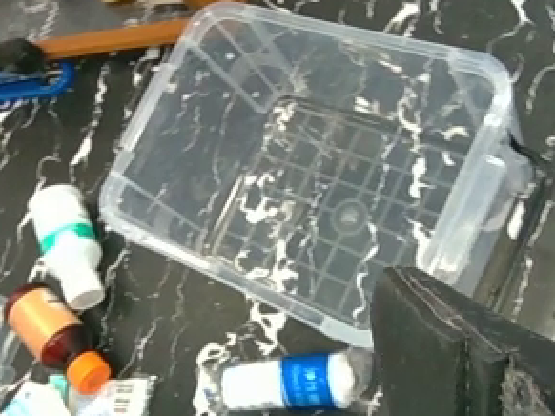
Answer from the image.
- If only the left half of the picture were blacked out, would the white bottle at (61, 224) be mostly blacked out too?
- Yes.
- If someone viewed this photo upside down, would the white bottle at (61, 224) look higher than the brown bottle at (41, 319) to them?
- No.
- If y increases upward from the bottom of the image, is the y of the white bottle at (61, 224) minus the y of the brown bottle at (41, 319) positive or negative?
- Positive.
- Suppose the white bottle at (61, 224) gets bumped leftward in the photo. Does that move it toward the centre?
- No.
